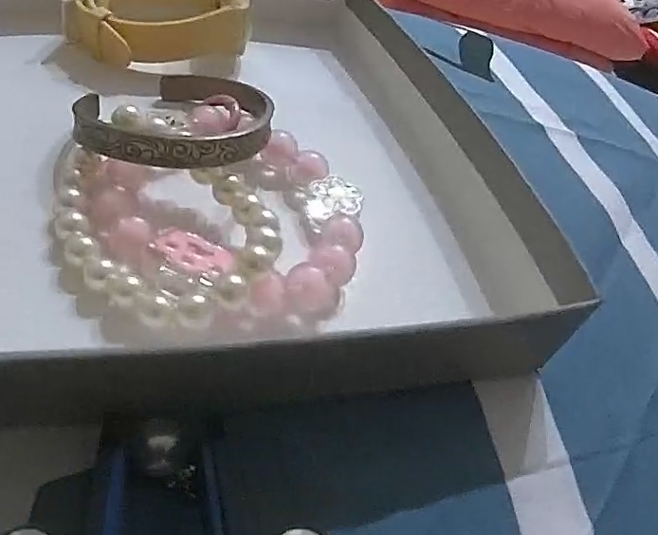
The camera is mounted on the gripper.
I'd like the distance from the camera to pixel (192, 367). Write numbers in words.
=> one hundred eight millimetres
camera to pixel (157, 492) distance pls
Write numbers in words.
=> one hundred sixteen millimetres
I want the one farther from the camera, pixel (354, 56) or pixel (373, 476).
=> pixel (354, 56)
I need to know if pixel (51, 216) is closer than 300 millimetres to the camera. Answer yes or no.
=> yes
